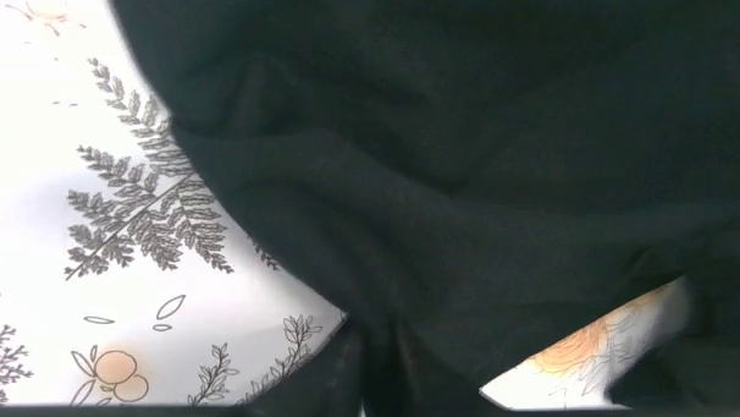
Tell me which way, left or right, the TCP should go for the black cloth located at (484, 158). Right, that's it.
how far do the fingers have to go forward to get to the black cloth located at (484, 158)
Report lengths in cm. About 4.8 centimeters along the axis.
